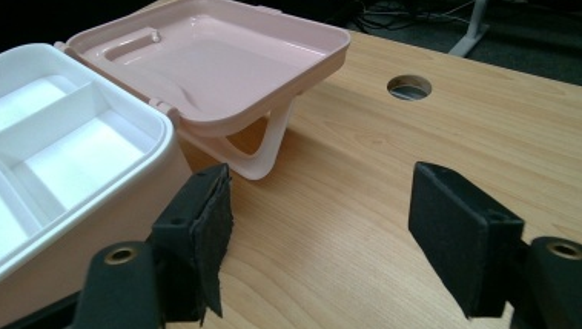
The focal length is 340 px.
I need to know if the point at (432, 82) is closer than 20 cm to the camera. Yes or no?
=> No.
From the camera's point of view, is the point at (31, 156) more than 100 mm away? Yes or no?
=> Yes.
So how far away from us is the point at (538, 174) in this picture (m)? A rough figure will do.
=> Roughly 0.28 m.
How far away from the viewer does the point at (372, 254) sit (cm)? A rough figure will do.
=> Roughly 26 cm.
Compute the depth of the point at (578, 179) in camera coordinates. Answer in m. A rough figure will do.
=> Roughly 0.27 m.
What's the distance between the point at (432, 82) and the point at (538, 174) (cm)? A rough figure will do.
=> Roughly 15 cm.
